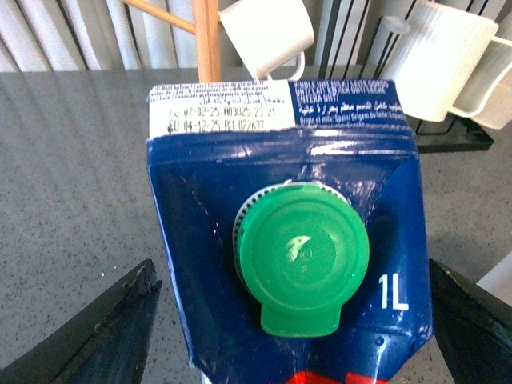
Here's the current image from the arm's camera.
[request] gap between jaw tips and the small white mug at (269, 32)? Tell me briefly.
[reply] The small white mug at (269, 32) is located 0.238 meters from the end effector's fingertips.
